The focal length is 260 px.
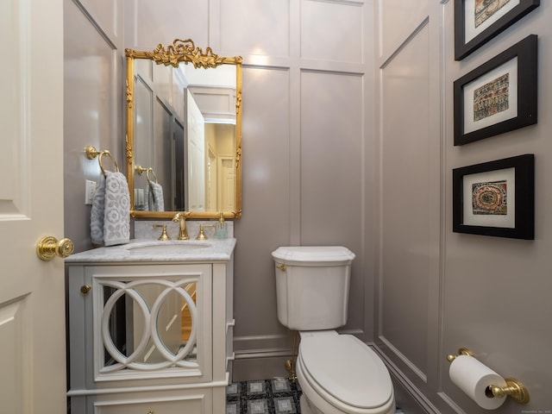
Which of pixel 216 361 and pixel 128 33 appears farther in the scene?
pixel 128 33

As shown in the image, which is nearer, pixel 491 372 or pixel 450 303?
pixel 491 372

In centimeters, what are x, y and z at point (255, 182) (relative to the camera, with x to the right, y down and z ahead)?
(-13, -15, 162)

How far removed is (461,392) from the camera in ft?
3.37

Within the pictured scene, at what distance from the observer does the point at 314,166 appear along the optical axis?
5.44 feet

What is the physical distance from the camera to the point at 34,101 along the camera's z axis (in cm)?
63

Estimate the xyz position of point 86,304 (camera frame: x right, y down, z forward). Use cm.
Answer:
(-70, 36, 96)

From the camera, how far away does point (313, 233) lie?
165 cm

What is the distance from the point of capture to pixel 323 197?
5.45 ft

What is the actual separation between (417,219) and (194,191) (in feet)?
4.07

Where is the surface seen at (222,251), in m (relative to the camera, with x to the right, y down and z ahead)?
(-0.22, 0.19, 1.08)

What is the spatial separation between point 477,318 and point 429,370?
1.35 ft

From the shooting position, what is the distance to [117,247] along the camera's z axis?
1200mm

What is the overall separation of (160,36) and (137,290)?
1.44m

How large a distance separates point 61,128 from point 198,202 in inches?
34.4

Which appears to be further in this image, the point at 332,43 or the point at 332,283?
the point at 332,43

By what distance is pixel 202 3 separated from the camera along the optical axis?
156cm

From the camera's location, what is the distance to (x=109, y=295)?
1009 mm

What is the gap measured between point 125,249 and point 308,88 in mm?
1383

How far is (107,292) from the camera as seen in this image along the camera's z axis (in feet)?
3.29

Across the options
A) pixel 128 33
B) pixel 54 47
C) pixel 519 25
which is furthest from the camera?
pixel 128 33

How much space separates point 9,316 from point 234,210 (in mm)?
1081

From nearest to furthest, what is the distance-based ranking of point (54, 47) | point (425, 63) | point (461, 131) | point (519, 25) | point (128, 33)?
point (54, 47), point (519, 25), point (461, 131), point (425, 63), point (128, 33)
